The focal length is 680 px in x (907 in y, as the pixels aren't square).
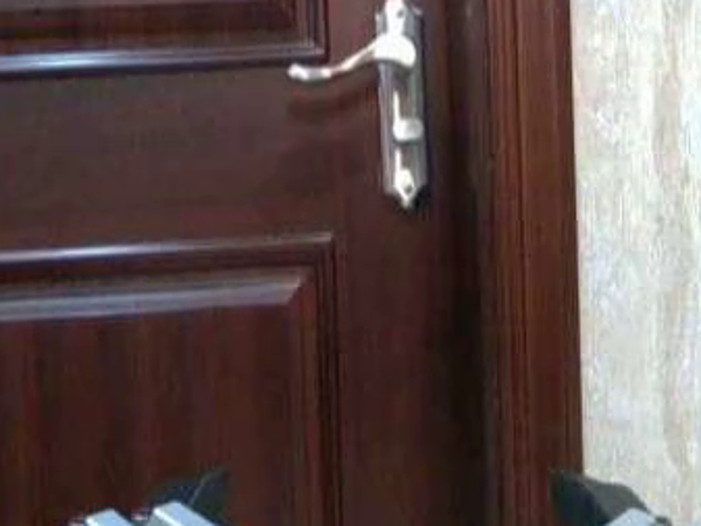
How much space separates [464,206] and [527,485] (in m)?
0.183

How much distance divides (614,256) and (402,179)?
0.190 m

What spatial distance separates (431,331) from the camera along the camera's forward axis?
62.7 centimetres

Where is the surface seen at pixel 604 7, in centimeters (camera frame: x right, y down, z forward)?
(20.6, -15.5, 54.1)

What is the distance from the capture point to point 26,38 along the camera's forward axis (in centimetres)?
61.8

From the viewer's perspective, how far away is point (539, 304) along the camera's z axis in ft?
1.720

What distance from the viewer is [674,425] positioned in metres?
0.543

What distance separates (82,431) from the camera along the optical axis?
0.618 m

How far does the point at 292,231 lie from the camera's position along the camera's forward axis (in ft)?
2.052

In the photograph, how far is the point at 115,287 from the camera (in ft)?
2.031

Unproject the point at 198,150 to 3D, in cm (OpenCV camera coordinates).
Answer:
(-13.9, -7.8, 62.3)

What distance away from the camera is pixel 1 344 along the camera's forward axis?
2.016ft

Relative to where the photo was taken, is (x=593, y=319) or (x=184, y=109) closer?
(x=593, y=319)

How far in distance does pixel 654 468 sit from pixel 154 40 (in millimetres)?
516

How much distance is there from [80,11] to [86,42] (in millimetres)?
22

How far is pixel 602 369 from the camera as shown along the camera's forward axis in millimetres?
542

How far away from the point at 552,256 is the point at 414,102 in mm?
172

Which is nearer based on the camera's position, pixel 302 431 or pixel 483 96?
pixel 483 96

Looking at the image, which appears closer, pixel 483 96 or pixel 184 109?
pixel 483 96

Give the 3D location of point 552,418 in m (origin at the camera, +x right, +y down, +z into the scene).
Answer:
(0.158, 0.091, 0.525)

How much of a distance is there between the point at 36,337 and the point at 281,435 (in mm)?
233
